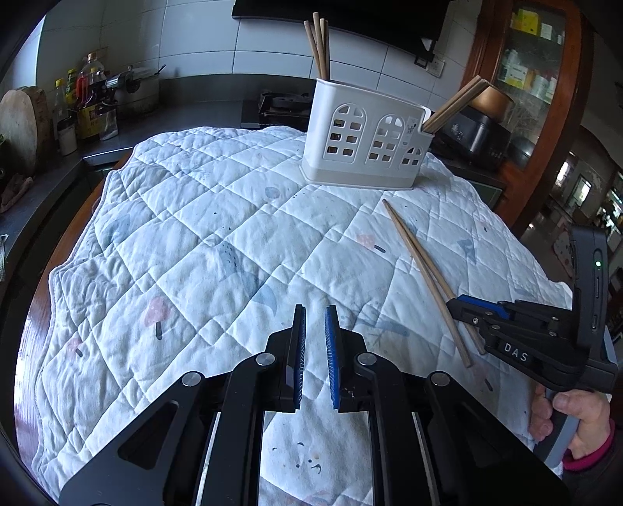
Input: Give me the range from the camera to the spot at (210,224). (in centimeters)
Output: 23.4
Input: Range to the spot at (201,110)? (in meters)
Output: 0.656
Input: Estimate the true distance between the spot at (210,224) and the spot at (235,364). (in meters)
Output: 0.149
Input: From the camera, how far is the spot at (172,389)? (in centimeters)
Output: 5.8
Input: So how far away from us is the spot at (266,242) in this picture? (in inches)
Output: 9.0
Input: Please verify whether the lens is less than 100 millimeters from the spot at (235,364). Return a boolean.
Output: False
